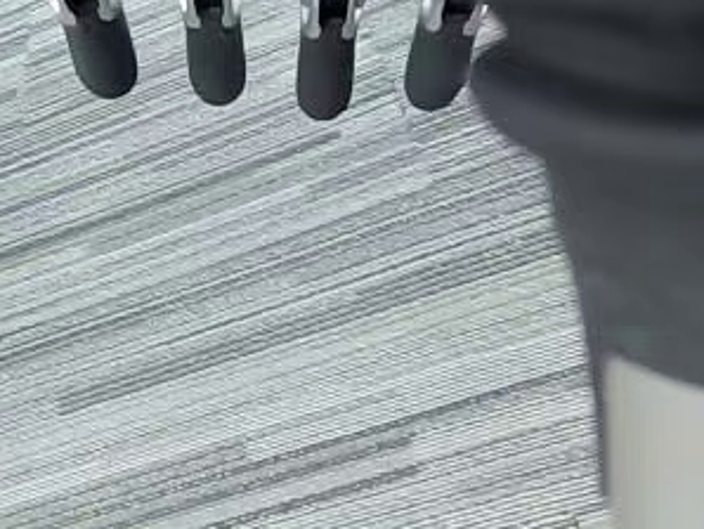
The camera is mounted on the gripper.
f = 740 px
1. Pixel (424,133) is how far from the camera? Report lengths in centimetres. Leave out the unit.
64.2
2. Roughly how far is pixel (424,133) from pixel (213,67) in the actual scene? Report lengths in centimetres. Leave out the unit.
47.6
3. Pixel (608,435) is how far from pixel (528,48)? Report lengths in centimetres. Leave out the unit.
3.8
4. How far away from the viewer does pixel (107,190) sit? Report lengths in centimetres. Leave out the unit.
69.9
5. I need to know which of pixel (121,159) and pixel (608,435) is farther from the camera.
pixel (121,159)
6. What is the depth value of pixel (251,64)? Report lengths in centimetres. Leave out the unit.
74.0
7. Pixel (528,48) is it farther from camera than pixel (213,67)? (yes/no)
No.
